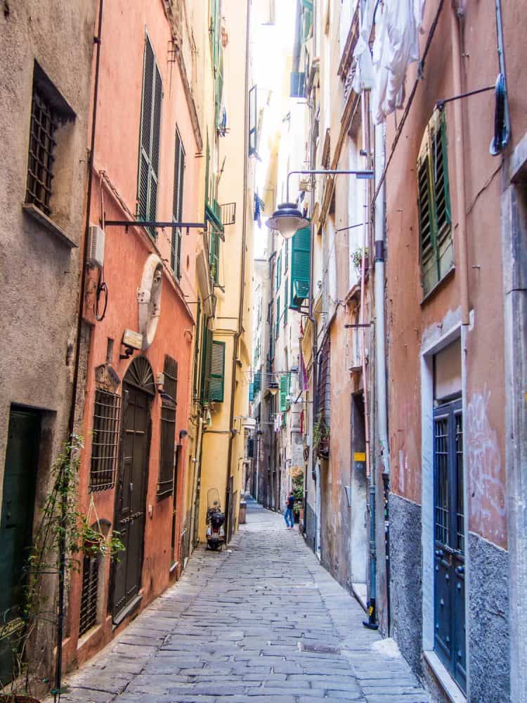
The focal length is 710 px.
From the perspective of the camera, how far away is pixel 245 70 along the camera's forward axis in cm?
2320

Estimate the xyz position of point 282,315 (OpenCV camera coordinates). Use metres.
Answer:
(0.96, -1.79, 35.41)

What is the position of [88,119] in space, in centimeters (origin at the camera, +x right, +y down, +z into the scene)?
(-140, -186, 572)

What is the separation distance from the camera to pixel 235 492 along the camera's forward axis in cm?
2373

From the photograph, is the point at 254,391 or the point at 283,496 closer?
the point at 283,496

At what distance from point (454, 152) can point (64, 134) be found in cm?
288

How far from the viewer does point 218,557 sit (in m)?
15.6

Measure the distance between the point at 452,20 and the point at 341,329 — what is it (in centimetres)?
770

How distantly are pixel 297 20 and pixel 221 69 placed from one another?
540cm

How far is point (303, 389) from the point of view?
22.3 metres

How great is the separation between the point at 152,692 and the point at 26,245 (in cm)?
351

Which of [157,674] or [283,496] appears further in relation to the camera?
[283,496]

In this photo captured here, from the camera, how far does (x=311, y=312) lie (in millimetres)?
18266

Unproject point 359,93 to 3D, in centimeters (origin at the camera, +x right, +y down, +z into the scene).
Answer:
(132, -354, 981)

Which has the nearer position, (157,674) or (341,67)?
(157,674)

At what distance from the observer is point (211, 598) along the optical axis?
10078 millimetres

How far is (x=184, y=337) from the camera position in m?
12.3

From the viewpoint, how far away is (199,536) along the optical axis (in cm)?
1889

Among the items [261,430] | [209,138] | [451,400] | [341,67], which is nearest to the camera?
[451,400]

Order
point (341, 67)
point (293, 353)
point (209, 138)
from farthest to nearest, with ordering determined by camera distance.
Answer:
point (293, 353) > point (209, 138) > point (341, 67)

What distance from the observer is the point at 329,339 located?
14250mm

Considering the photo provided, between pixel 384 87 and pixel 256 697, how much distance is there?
4993 mm

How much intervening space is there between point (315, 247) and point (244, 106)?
7.63 m
